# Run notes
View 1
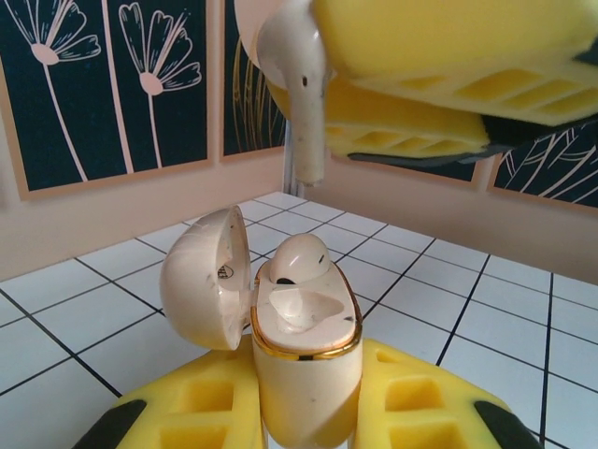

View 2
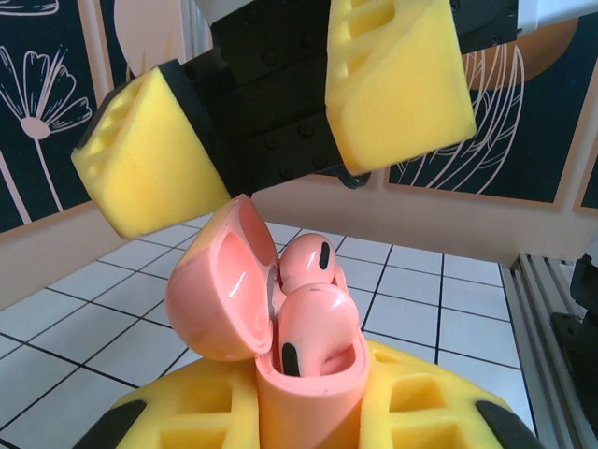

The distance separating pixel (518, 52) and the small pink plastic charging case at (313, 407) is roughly 75.5 centimetres.
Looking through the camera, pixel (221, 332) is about 6.1 centimetres away.
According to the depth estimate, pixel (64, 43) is 56.5 centimetres from the camera.
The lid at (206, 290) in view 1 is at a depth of 6.5 centimetres.
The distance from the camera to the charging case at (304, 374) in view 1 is 6.4 centimetres.
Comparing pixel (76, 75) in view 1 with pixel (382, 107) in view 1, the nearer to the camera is pixel (382, 107) in view 1.
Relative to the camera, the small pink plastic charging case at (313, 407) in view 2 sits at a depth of 6.0 centimetres.
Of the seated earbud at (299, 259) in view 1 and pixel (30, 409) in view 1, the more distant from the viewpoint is pixel (30, 409) in view 1.
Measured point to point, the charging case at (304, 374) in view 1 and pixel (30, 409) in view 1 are 35.9 centimetres apart.
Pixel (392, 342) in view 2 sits 49.3 centimetres from the camera.
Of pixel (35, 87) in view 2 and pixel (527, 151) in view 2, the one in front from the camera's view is pixel (35, 87) in view 2.
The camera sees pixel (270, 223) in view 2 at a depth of 93.0 centimetres.
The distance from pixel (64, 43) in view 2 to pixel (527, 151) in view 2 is 80.2 centimetres.
